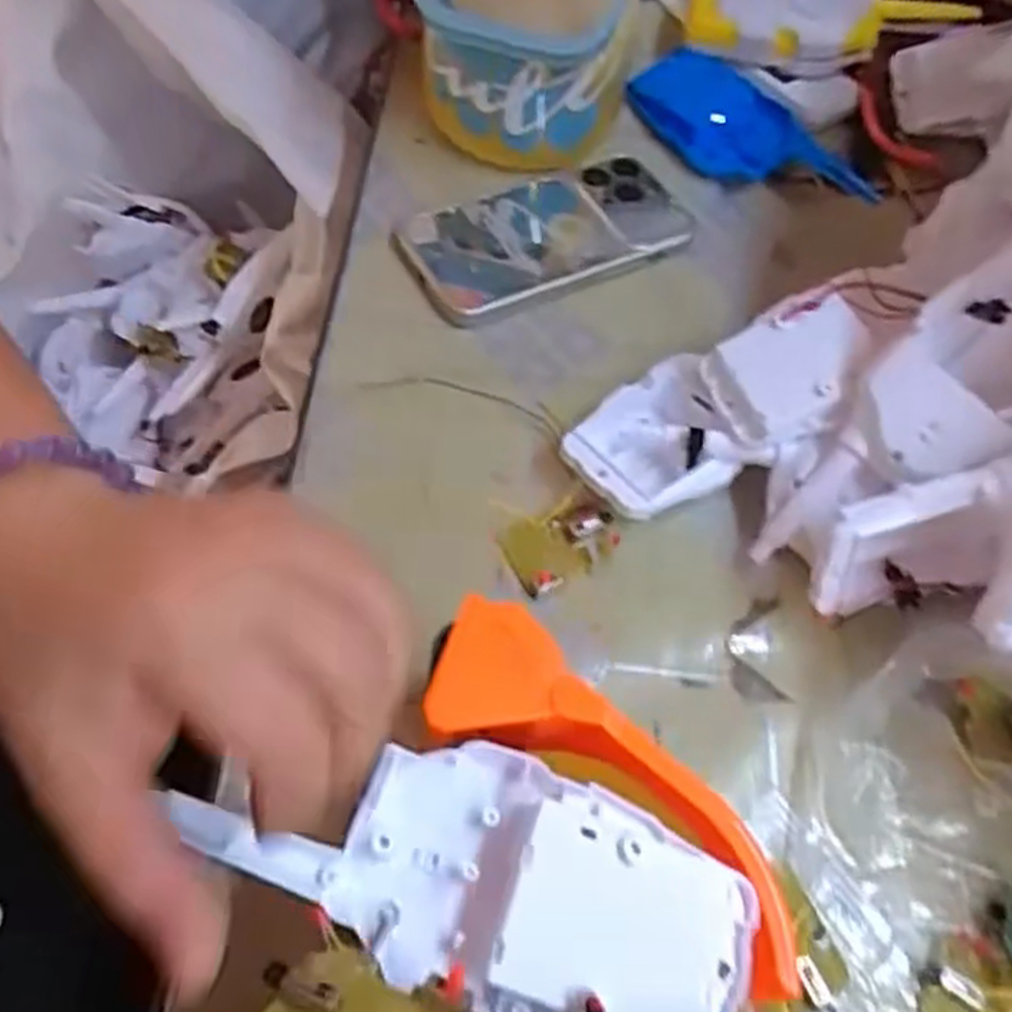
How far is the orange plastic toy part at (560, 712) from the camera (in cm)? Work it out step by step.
Edge pixels: (439, 642), (796, 937)
Physical size ~ 13.4 cm
Size in the image = sqrt((796 - 439)**2 + (937 - 642)**2) = 463 px
Focal length ~ 910 px
Distance from the camera = focal length * physical size / size in the image = 910 * 13.4 / 463 = 26.3 cm
